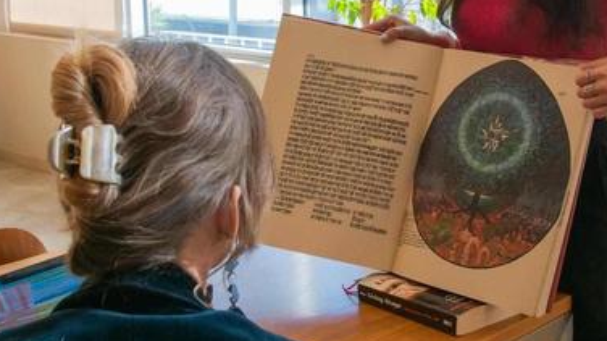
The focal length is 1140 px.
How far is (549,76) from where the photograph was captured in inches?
61.0

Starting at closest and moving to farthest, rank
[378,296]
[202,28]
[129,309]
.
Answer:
[129,309], [378,296], [202,28]

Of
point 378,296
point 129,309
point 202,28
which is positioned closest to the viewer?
point 129,309

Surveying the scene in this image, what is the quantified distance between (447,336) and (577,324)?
27cm

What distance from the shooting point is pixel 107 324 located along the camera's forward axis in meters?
0.99

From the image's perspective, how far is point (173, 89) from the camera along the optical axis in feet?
3.41

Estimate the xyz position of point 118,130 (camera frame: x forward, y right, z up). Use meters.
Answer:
(1.02, -0.16, 0.04)

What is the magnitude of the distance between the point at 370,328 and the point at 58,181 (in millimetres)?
624

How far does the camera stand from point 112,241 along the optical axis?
103 cm

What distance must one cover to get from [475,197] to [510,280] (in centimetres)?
13

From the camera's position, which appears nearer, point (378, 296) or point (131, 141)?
point (131, 141)

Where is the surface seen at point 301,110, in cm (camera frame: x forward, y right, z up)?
(171, 0, 9)

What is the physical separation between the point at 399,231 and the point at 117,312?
2.35ft

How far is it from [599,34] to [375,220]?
1.44 ft

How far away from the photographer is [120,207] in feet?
3.35

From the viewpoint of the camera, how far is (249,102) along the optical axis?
110cm

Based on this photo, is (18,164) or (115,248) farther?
(18,164)

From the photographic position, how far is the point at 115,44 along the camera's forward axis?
1.06 metres

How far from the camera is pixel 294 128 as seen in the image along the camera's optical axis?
1706 millimetres

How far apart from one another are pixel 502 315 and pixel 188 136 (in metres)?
0.67

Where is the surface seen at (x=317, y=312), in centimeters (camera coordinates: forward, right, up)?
(160, 2, -20)

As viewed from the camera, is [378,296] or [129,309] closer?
[129,309]

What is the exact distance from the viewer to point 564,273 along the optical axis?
168 centimetres
